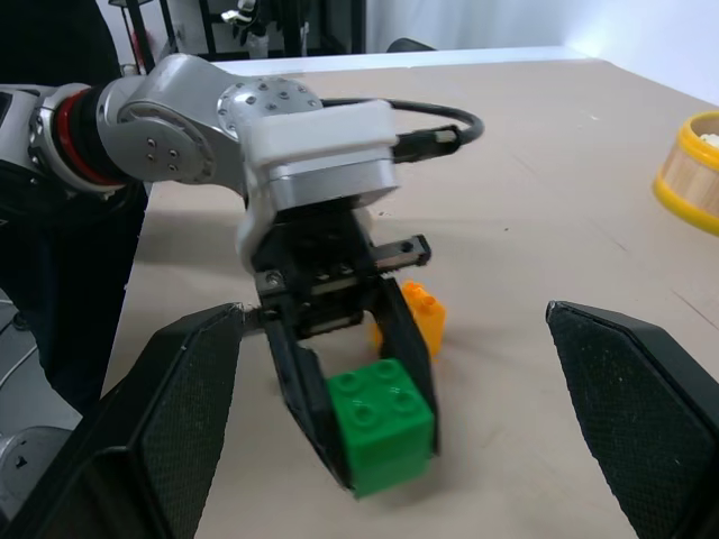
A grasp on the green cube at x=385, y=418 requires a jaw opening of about 3 cm.
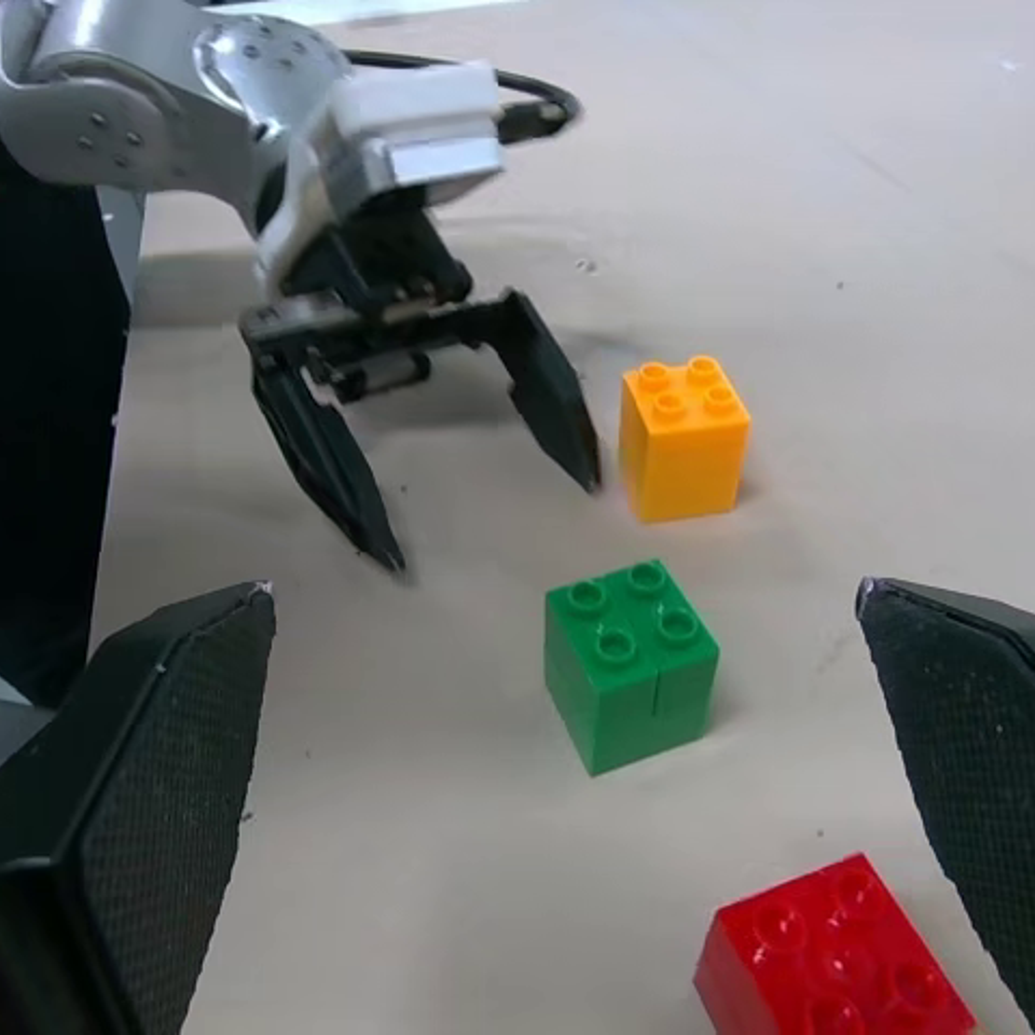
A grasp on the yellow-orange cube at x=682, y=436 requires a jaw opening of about 4 cm.
